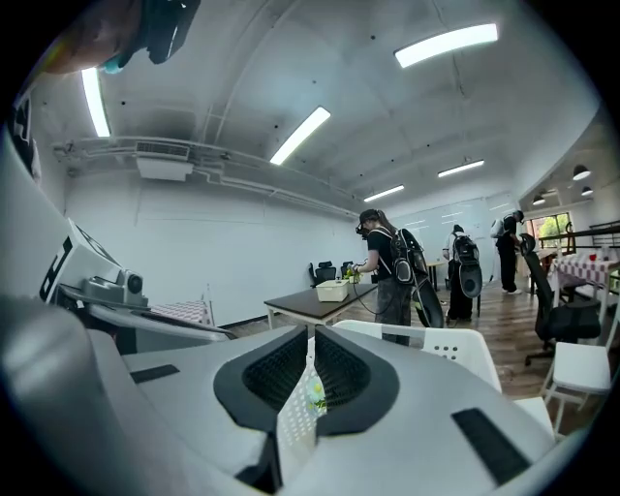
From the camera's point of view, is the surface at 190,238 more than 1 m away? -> yes
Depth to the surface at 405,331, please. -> 0.21 m
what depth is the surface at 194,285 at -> 2.21 m
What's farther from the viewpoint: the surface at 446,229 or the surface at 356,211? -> the surface at 356,211
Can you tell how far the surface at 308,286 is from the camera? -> 3.86 m
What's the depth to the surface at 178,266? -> 2.08 m
